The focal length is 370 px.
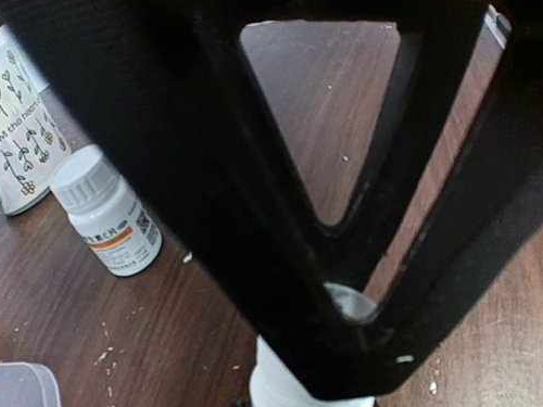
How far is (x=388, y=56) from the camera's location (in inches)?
10.99

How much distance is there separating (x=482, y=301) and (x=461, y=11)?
0.100m

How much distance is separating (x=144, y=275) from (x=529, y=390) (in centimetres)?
16.6

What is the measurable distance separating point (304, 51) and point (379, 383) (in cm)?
32.5

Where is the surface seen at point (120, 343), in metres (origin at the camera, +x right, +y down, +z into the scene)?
(-0.066, 0.059, 0.141)

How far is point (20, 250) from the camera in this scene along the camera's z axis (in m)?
0.216

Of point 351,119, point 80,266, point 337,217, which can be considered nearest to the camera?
point 337,217

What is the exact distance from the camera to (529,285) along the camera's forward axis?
4.36 inches

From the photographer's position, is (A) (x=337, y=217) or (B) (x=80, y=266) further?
(B) (x=80, y=266)

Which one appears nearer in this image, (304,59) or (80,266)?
(80,266)

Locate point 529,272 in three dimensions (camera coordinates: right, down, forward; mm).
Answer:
(99, 26, 114)

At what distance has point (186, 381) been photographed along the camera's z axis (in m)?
0.121

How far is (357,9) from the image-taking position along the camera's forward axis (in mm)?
60

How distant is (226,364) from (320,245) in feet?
0.240

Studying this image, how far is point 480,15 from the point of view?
0.057 metres

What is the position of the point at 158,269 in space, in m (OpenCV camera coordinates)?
(-0.054, 0.031, 0.167)

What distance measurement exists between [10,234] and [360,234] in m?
0.273

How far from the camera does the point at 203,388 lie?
4.65 inches

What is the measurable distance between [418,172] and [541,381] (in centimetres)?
8.6

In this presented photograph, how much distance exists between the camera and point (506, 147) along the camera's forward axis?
0.108 ft

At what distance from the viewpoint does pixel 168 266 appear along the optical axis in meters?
0.167

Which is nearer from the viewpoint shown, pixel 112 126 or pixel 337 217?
pixel 112 126

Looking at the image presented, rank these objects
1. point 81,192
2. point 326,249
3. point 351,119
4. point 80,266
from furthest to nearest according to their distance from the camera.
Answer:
point 351,119
point 80,266
point 81,192
point 326,249
